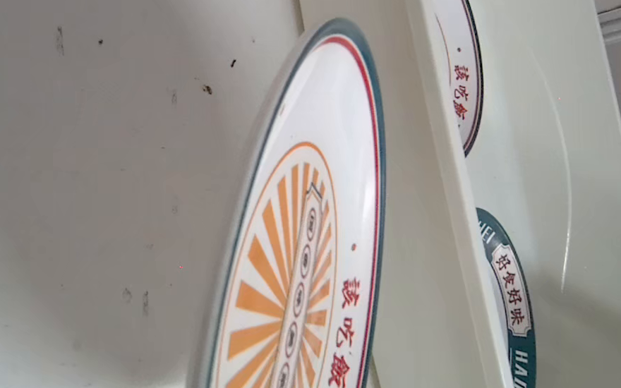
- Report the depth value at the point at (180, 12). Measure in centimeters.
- 23.7 centimeters.
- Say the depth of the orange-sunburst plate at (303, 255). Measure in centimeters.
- 16.0 centimeters.
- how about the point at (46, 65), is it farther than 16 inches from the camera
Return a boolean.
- False
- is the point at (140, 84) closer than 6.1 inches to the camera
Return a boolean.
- False
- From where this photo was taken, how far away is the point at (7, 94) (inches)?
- 6.5 inches.
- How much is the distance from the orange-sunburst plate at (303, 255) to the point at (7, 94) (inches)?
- 5.1 inches.
